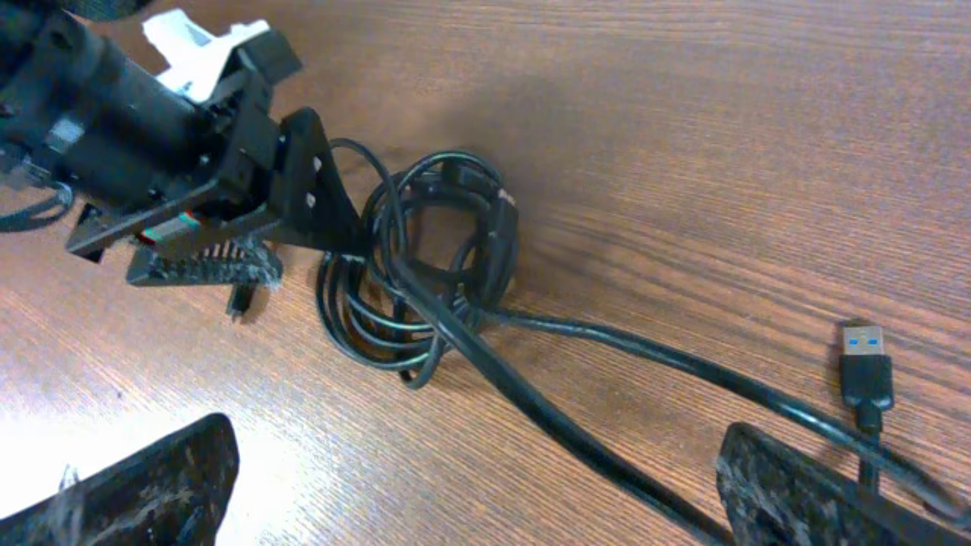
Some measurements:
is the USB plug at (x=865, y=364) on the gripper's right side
yes
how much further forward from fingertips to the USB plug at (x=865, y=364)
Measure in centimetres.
About 8.3 cm, forward only.
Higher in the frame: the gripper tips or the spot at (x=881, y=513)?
The gripper tips are higher in the frame.
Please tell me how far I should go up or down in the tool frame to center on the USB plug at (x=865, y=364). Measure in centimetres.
It's 3.8 cm down.
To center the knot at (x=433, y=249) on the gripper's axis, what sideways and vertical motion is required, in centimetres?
Move the gripper 3.0 cm to the left and 3.8 cm down.
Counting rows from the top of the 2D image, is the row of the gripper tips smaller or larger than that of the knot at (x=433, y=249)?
The row number is larger for the gripper tips.
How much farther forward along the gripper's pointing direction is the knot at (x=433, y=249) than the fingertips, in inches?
7.8 in ahead.
